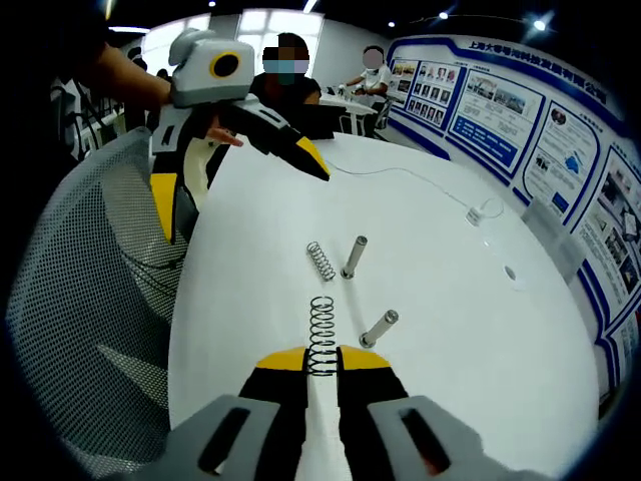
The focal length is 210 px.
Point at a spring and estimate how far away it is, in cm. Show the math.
Pixel: (322, 263)
Endpoints: (310, 242), (331, 279)
Apparent size = sqrt((331 - 310)^2 + (279 - 242)^2) = 43 px
Physical size: about 5.3 cm
Distance = focal length * physical size / apparent size = 210 * 5.3 / 43 = 25.9 cm
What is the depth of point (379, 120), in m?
2.578
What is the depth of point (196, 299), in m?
0.189
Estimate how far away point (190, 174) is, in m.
1.746
